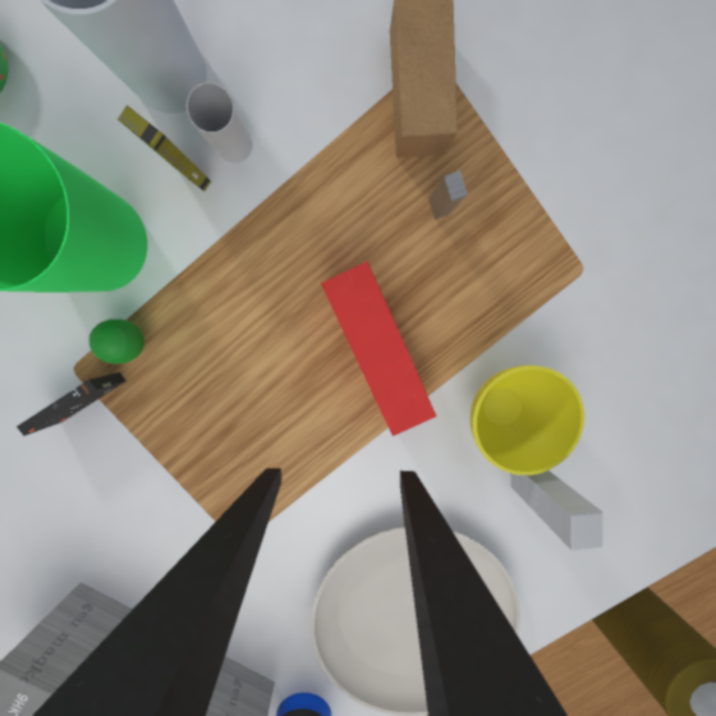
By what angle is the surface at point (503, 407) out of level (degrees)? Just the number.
0
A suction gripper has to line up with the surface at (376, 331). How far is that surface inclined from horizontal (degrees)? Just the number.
0
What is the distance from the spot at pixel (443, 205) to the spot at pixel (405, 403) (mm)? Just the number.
167
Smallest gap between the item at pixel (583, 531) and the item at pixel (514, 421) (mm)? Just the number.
11
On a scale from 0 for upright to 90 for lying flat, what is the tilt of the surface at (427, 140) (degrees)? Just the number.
2
